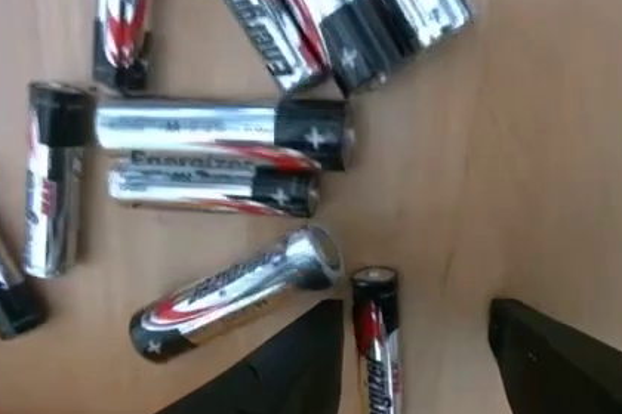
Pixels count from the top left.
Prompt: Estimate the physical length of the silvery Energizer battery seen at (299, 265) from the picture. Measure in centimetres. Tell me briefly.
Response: Somewhere around 4.8 cm.

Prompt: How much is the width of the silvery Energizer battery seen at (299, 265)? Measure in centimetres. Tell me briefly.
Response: About 1.1 cm across.

